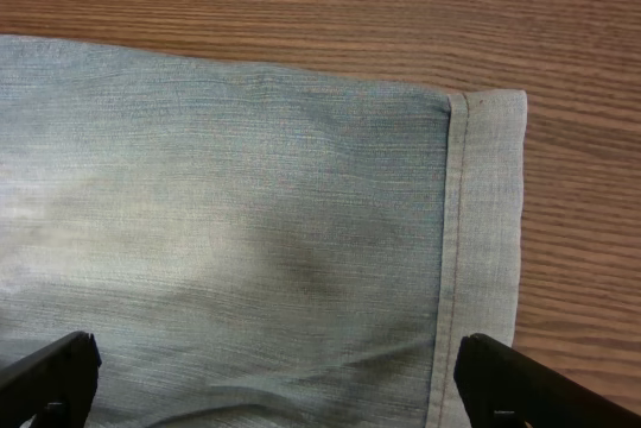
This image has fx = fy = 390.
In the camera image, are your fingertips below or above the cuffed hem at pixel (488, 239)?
below
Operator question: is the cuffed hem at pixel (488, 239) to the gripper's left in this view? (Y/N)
N
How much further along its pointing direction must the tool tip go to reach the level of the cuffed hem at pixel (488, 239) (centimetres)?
9.9 centimetres
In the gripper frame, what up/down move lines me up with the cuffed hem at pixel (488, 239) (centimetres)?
down 2.1 centimetres
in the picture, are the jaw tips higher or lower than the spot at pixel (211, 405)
higher
